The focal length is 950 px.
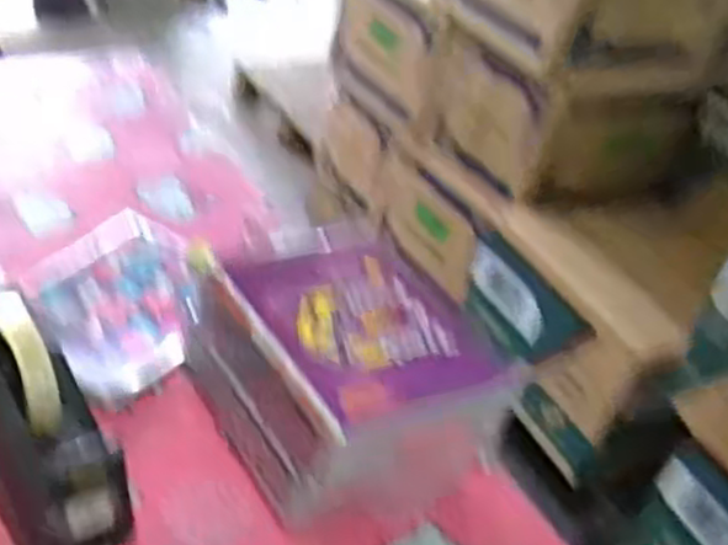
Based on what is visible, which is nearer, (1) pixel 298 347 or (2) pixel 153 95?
(1) pixel 298 347

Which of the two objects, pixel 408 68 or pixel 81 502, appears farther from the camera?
pixel 408 68

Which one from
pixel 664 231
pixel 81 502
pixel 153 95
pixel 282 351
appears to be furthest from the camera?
pixel 664 231

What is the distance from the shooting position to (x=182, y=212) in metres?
1.01

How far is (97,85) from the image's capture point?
4.012 ft

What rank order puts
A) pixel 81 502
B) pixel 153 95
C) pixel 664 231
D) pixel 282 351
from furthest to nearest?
1. pixel 664 231
2. pixel 153 95
3. pixel 282 351
4. pixel 81 502

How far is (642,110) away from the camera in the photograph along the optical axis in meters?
1.99

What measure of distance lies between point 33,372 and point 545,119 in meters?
1.46

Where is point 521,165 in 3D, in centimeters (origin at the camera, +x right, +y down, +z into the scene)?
(27.9, -20.1, 195.2)

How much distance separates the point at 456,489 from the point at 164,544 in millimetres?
228

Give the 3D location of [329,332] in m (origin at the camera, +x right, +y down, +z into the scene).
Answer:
(-0.029, 0.045, 0.710)

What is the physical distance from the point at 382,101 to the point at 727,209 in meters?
0.74

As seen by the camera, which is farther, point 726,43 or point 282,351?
point 726,43

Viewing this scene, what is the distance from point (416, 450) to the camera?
2.326ft

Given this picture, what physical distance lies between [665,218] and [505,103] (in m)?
0.41

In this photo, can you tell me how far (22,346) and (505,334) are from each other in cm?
144.5

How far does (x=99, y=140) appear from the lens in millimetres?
1104

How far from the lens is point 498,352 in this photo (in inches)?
78.14

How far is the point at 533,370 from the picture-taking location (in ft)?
6.24

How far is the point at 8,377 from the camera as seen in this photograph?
0.62 meters

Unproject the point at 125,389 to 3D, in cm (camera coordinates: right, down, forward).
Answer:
(-19.8, 9.7, 76.5)

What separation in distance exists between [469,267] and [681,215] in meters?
0.41

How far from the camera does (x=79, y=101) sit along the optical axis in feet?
3.88
